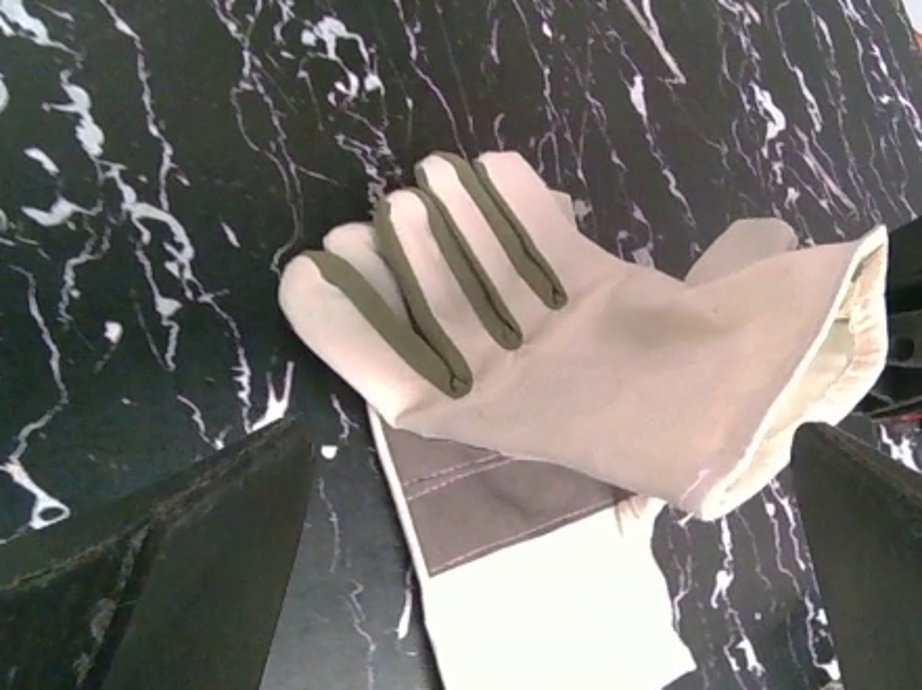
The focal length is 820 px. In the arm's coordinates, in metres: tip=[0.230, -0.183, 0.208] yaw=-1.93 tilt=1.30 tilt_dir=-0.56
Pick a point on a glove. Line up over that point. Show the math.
Glove: at (540, 348)
Spot straight below the gripper: (237, 542)
Offset right in the picture ≈ 0.092 m
Offset up in the picture ≈ 0.077 m
Picture right, in the arm's axes = (cos(yaw), sin(yaw)) = (cos(-1.93), sin(-1.93)) = (-0.352, -0.936)
Picture up, in the arm's axes = (-sin(yaw), cos(yaw)) = (0.936, -0.352)
Move = offset right · picture right + offset up · picture up = 0.092 · (-0.352, -0.936) + 0.077 · (0.936, -0.352) = (0.040, -0.113) m
New position = tip + move = (0.230, -0.183) + (0.040, -0.113) = (0.270, -0.296) m
Distance to move = √(0.040² + (-0.113)²) = 0.120 m
Lined up already (within 0.02 m)? 0.120 ≥ 0.02, so no
